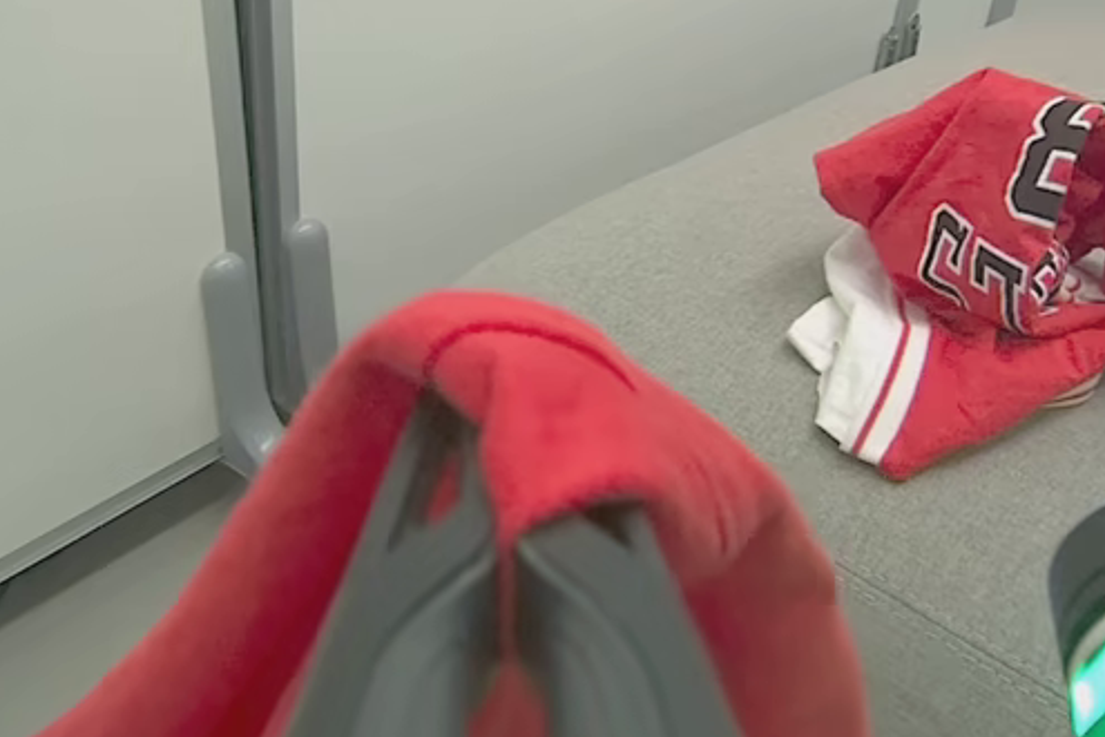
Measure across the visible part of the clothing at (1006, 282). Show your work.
Real size ~ 15.5 cm
Endpoints: (971, 73), (1029, 415)
Apparent size = sqrt((1029 - 971)**2 + (415 - 73)**2) = 347 px
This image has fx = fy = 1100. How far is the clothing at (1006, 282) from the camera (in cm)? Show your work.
Distance = focal length * real size / apparent size = 1100 * 15.5 / 347 = 49.1 cm
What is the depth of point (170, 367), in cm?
82.4
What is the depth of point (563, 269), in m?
0.60
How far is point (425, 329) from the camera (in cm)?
9.6
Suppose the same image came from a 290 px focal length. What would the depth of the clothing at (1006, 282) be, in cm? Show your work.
Distance = focal length * real size / apparent size = 290 * 15.5 / 347 = 13.0 cm
